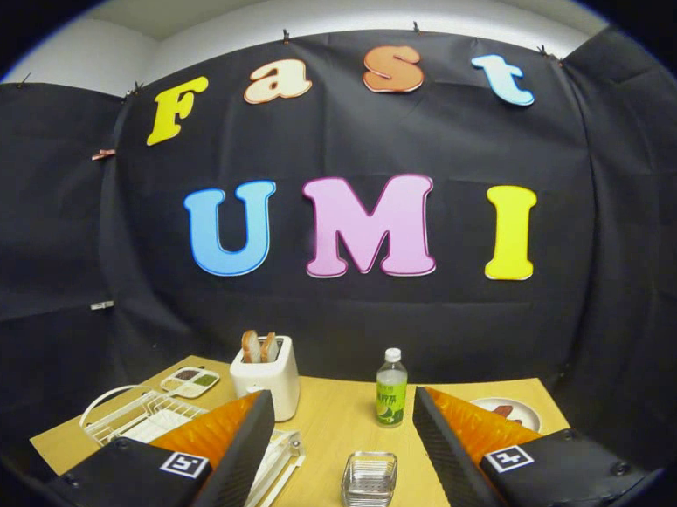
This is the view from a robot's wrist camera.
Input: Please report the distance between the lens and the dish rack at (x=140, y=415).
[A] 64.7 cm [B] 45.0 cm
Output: [B] 45.0 cm
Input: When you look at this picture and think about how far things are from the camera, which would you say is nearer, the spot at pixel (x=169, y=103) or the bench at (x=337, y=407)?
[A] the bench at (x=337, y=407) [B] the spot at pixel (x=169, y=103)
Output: [A] the bench at (x=337, y=407)
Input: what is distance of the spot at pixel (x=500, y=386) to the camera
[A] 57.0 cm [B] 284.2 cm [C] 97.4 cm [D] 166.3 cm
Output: [A] 57.0 cm
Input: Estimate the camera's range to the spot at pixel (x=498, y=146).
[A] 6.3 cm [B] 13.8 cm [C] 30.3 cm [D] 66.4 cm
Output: [D] 66.4 cm
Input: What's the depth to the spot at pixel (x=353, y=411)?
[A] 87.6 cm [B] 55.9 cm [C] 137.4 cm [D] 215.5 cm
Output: [B] 55.9 cm
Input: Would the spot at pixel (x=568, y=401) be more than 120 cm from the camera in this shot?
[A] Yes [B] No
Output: [B] No
